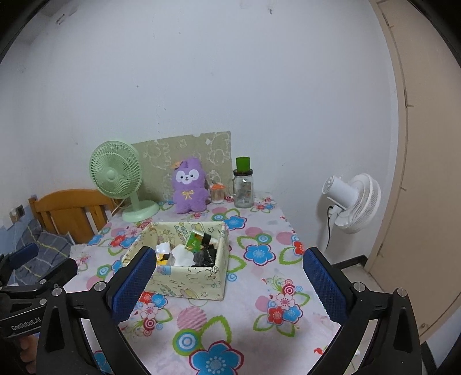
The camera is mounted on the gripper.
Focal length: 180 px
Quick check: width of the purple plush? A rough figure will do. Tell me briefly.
About 12 cm, judging by the image.
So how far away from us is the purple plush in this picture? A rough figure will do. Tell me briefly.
Looks like 64 cm.
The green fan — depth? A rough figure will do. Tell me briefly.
The depth is 49 cm.
